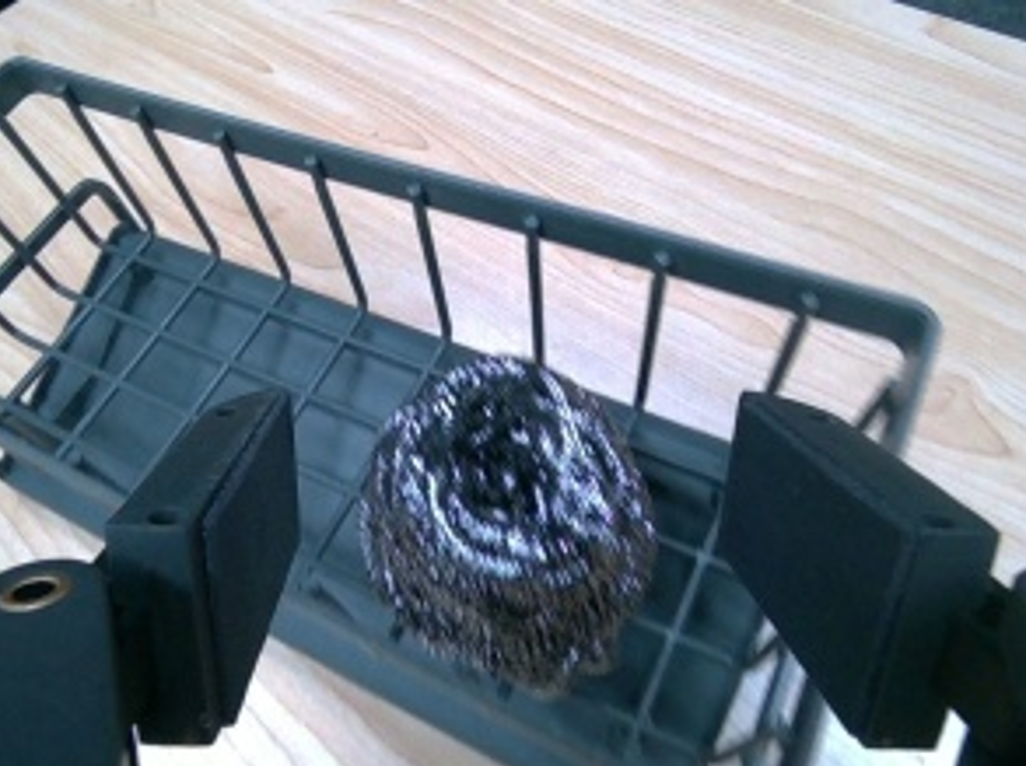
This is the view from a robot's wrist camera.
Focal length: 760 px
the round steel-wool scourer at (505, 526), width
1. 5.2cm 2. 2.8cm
1. 5.2cm
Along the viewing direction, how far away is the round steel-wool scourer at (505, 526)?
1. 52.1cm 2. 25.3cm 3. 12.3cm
3. 12.3cm
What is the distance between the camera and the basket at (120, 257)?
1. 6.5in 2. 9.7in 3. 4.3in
2. 9.7in
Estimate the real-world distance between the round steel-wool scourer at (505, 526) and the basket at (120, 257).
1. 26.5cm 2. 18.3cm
2. 18.3cm
